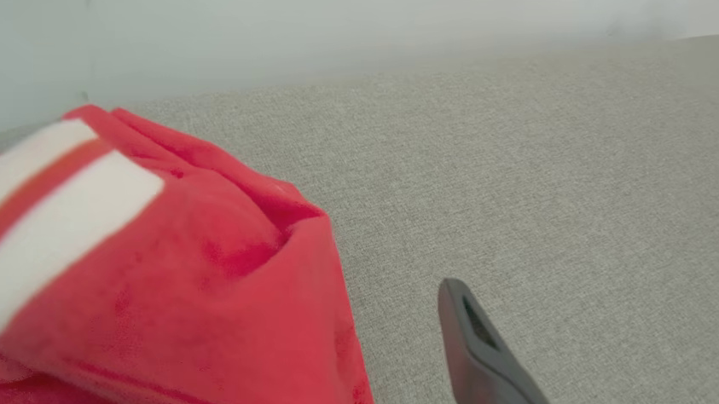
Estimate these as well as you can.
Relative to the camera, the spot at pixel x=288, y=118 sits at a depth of 288 millimeters.
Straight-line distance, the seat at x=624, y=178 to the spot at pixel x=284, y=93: 249 millimeters.
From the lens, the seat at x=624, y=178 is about 293 millimeters away.
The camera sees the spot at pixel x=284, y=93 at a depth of 310 millimeters.
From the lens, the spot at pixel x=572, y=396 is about 186 millimeters away.
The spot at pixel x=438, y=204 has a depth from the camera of 248 millimeters.
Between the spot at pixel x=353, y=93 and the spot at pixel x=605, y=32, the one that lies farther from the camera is the spot at pixel x=605, y=32.
